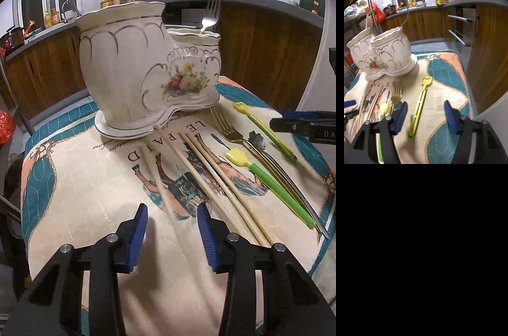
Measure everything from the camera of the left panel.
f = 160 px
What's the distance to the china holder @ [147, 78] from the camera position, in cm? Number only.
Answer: 12
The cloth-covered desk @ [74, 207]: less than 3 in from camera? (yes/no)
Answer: No.
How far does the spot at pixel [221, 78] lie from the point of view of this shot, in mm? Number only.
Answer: 306
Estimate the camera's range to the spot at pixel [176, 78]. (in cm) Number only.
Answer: 15
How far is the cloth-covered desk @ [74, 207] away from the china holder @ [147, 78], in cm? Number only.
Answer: 14
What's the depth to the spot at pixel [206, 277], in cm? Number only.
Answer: 10
